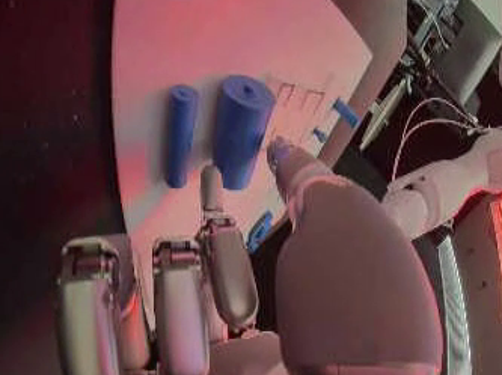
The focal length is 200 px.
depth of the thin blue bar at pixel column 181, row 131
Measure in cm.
Roughly 9.3 centimeters from the viewpoint.
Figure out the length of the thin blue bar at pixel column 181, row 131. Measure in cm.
It measures roughly 4.7 centimeters.
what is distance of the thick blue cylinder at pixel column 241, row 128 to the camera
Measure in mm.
That's 107 millimeters.
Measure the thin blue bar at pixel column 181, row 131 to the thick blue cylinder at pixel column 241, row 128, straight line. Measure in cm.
That's roughly 3.3 centimeters.
